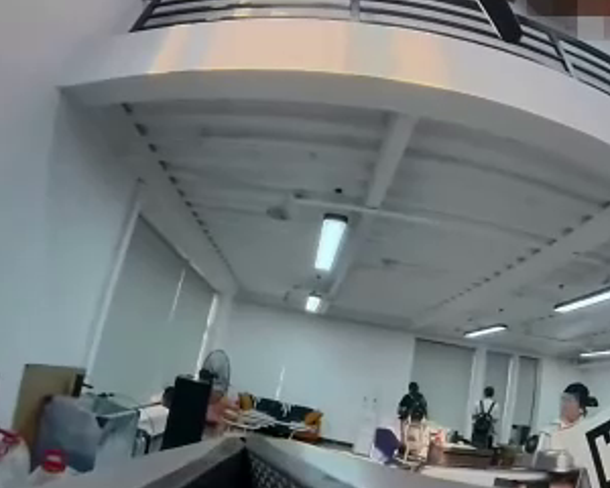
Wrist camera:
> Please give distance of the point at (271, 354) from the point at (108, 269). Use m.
~4.341 meters
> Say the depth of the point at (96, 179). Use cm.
Roughly 191.4 centimeters from the viewpoint.
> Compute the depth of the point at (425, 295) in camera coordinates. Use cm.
Close to 487.2 centimeters.
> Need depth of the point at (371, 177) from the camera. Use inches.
About 97.9 inches.
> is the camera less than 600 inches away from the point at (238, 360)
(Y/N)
Y.
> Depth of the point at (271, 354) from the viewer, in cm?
I'd estimate 587.6 centimeters.
